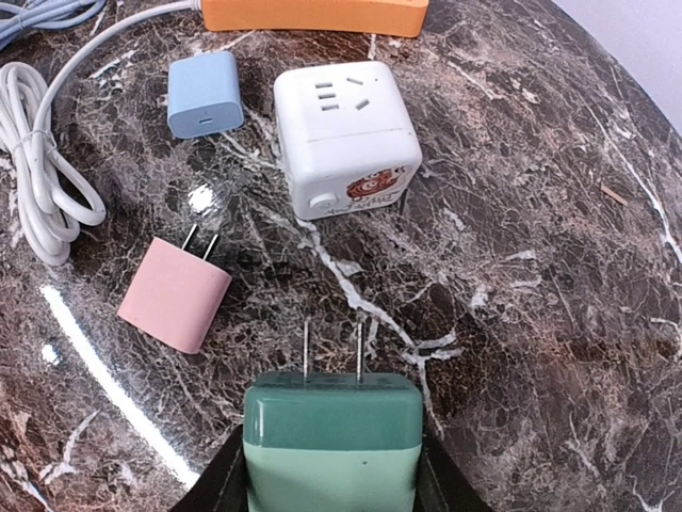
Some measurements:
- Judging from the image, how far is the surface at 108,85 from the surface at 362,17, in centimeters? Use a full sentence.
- Measured in 3D, the distance from the surface at 108,85 to the surface at 362,17 is 18.5 centimeters.
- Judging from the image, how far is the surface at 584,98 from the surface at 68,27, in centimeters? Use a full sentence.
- Measured in 3D, the distance from the surface at 584,98 to the surface at 68,27 is 45.1 centimeters.
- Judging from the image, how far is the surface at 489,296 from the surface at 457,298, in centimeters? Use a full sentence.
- Measured in 3D, the distance from the surface at 489,296 to the surface at 457,298 is 2.0 centimeters.
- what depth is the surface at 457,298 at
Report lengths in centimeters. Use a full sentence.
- The surface at 457,298 has a depth from the camera of 19.1 centimeters.
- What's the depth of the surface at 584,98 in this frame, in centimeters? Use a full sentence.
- The surface at 584,98 appears at a camera distance of 23.9 centimeters.
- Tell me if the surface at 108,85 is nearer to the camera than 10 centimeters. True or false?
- False
